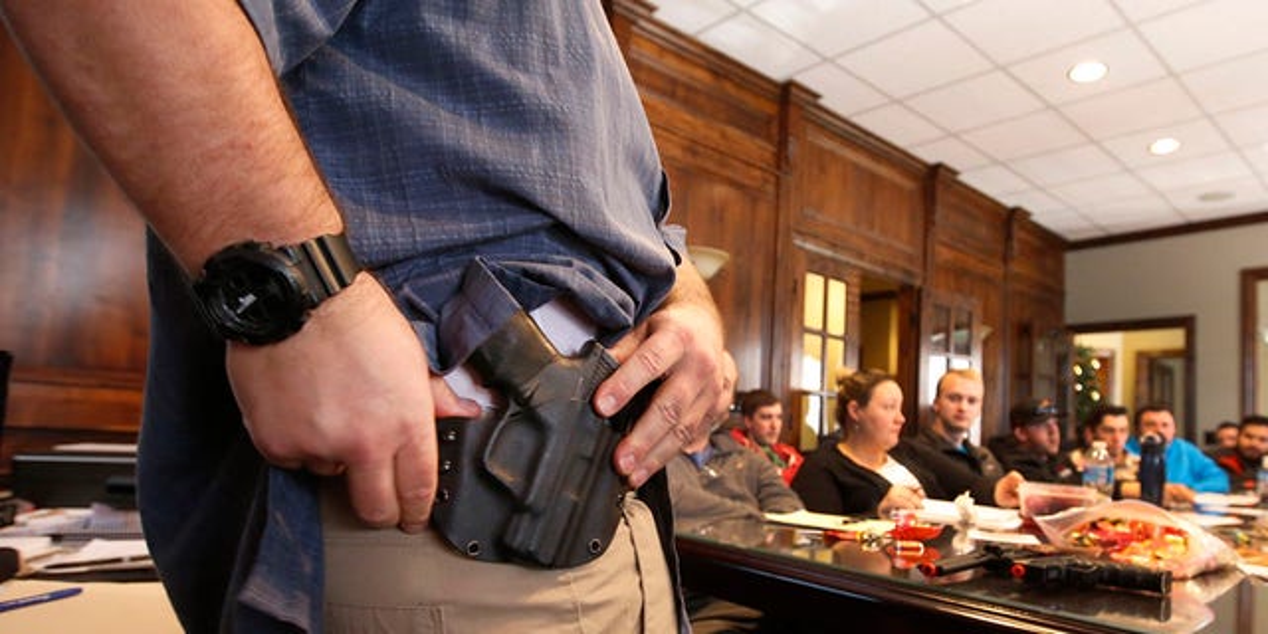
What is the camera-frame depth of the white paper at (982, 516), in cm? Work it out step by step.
Opposite edges: (918, 510), (1022, 524)
True span across the line of sight ~ 27.2 cm
Span in the image = sqrt((1022 - 918)**2 + (524 - 510)**2) = 105 px
Focal length ~ 770 px
Distance = focal length * true span / span in the image = 770 * 27.2 / 105 = 199.5 cm
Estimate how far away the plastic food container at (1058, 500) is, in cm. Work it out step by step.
Opposite edges: (1018, 505), (1109, 497)
True span across the line of sight ~ 22.9 cm
Span in the image = sqrt((1109 - 1018)**2 + (505 - 497)**2) = 91 px
Distance = focal length * true span / span in the image = 770 * 22.9 / 91 = 193.8 cm
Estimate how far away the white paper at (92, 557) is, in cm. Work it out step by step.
Opposite edges: (31, 569), (152, 559)
True span across the line of sight ~ 17.2 cm
Span in the image = sqrt((152 - 31)**2 + (569 - 559)**2) = 121 px
Distance = focal length * true span / span in the image = 770 * 17.2 / 121 = 109.5 cm
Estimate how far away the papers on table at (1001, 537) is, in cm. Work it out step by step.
Opposite edges: (968, 534), (1040, 541)
True span across the line of sight ~ 15.7 cm
Span in the image = sqrt((1040 - 968)**2 + (541 - 534)**2) = 72 px
Distance = focal length * true span / span in the image = 770 * 15.7 / 72 = 167.9 cm
